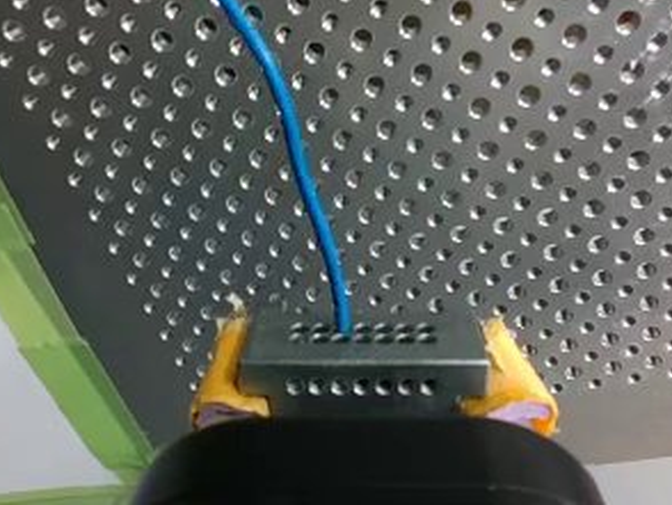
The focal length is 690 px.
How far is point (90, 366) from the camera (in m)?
0.402
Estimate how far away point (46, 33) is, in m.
0.288
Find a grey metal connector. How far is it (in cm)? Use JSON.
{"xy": [366, 380], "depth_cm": 11.3}
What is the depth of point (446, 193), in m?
0.318
